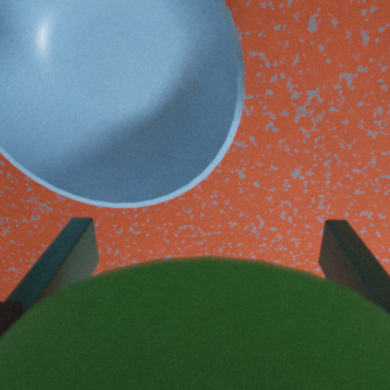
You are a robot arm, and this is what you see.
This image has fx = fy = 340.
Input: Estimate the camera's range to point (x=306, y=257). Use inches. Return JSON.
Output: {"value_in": 10.0}
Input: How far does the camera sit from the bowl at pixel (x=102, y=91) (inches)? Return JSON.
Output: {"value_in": 7.7}
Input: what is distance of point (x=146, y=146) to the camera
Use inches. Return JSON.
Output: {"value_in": 8.0}
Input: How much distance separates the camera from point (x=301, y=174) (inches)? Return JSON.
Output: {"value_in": 8.6}
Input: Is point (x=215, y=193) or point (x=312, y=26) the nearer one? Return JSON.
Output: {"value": "point (x=312, y=26)"}
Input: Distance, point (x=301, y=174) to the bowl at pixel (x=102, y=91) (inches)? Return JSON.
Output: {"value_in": 5.1}
